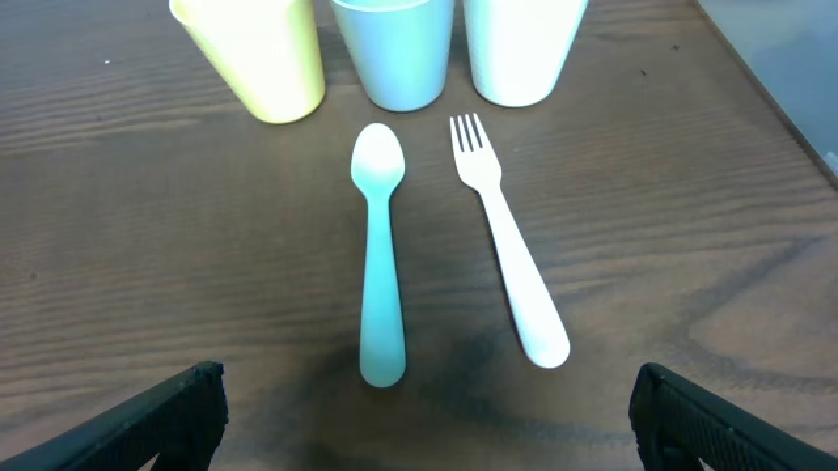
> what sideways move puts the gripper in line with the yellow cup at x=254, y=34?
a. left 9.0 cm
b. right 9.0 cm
a
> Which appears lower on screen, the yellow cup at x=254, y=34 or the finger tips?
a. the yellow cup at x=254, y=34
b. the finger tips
b
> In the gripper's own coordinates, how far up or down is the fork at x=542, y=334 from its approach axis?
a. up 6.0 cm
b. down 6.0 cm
b
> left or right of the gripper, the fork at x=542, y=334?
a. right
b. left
a
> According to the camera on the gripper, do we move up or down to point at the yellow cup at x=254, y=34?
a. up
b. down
a
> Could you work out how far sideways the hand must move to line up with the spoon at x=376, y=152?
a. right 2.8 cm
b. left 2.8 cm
b
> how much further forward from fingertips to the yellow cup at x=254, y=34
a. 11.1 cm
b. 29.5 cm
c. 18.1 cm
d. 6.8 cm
c
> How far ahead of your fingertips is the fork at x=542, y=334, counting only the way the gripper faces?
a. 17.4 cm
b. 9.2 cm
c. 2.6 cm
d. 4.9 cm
b
